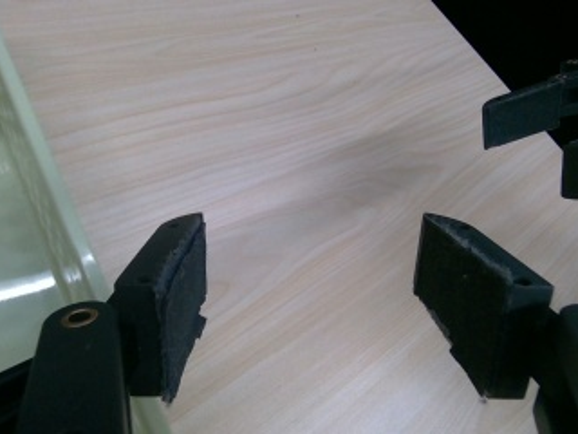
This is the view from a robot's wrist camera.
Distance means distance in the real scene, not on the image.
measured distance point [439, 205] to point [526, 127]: 0.15 m
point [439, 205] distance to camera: 0.34 m
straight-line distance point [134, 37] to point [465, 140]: 0.32 m
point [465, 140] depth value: 0.40 m
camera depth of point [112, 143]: 0.25 m
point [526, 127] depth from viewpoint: 0.20 m
